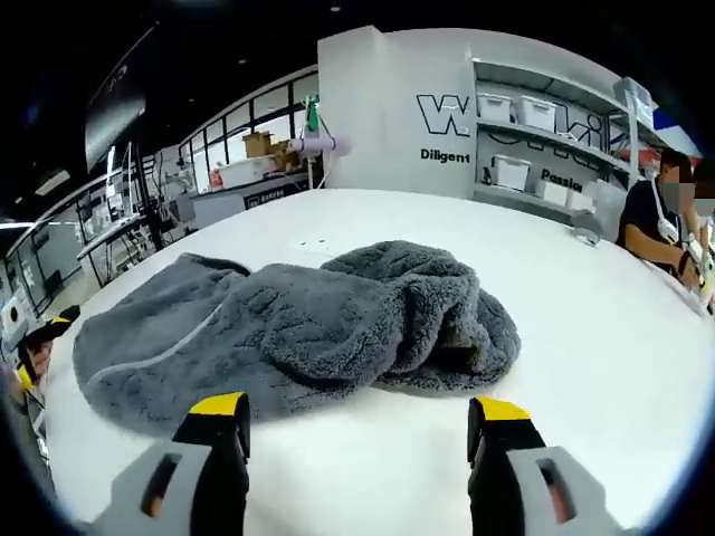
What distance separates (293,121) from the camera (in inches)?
117.08

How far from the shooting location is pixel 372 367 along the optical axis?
0.142 meters

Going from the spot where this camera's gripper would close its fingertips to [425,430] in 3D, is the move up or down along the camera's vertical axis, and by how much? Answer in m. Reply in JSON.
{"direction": "down", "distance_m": 0.041}

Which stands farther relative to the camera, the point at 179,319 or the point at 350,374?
the point at 179,319

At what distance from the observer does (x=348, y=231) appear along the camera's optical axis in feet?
1.470

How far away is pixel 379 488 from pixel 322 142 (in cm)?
264.6

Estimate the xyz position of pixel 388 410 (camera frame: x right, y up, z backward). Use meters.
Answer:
(0.020, -0.087, -0.148)

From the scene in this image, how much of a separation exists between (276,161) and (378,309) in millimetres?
2649

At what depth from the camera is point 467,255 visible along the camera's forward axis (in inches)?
14.05

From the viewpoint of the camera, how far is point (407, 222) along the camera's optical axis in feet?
1.638

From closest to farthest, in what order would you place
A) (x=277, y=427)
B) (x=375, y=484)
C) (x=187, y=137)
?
1. (x=375, y=484)
2. (x=277, y=427)
3. (x=187, y=137)

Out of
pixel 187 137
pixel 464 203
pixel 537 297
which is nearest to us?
pixel 537 297

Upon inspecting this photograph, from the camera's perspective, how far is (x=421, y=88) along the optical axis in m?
1.942

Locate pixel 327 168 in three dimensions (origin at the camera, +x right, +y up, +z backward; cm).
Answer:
(-40.8, 150.6, -270.0)

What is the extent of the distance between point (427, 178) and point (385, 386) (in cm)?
275.8

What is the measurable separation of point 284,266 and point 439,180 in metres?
2.703

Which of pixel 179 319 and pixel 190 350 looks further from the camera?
pixel 179 319

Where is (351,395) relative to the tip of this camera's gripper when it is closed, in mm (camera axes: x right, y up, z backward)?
(-18, -25, -31)

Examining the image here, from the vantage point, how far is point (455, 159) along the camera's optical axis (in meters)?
2.254

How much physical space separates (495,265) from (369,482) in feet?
1.130

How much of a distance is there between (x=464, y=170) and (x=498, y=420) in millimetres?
2830

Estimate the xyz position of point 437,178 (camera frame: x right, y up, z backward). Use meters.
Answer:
(0.894, 1.254, -2.409)

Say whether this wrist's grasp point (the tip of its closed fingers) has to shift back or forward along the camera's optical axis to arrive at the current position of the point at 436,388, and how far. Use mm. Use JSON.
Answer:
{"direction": "forward", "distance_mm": 31}

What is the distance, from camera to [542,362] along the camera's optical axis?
16.6cm

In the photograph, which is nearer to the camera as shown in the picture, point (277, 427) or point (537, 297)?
point (277, 427)

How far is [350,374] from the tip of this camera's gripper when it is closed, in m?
0.022

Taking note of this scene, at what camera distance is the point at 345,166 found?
106.46 inches
